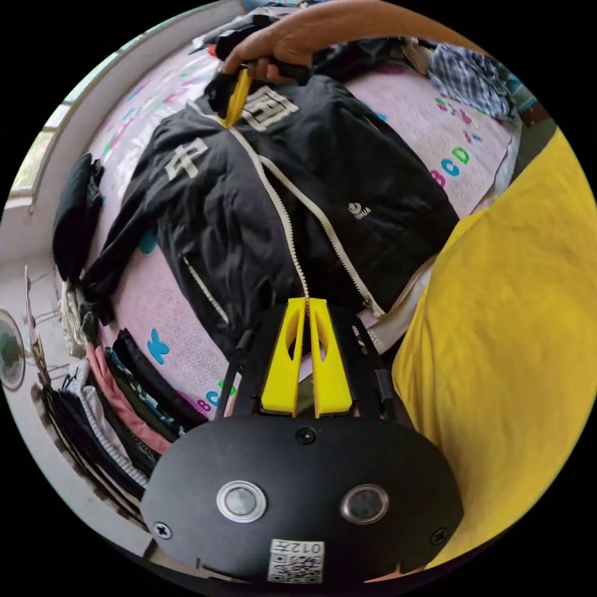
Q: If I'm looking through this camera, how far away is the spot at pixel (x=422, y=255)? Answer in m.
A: about 0.221 metres
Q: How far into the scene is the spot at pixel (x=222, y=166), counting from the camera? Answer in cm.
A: about 21.7 centimetres
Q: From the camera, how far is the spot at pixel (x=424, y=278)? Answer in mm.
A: about 235 millimetres
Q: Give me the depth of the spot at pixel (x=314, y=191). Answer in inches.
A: about 7.9 inches
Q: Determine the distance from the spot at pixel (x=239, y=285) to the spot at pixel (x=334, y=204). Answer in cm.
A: about 18.1 centimetres
